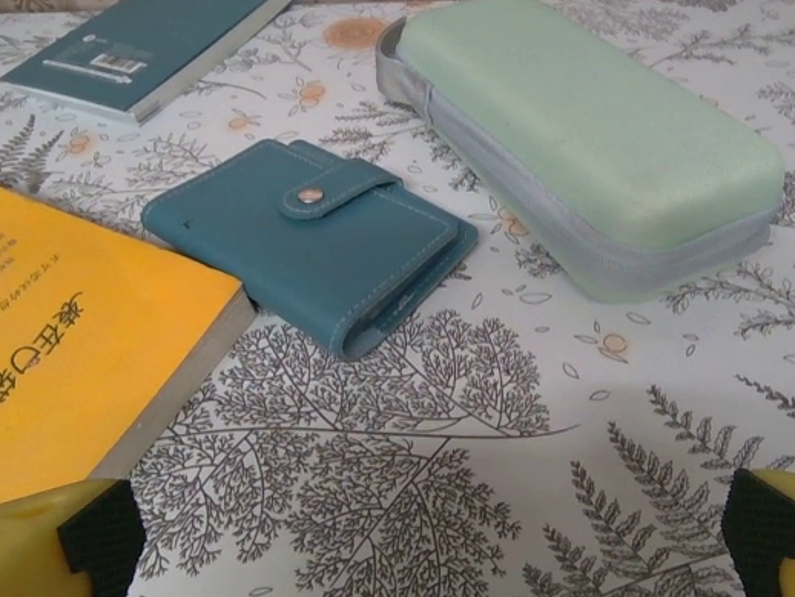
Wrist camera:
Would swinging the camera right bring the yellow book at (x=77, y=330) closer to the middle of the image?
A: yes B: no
B

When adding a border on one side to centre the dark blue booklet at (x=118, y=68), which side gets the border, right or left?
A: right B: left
B

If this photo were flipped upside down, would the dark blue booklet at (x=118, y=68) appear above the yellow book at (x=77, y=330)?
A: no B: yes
A

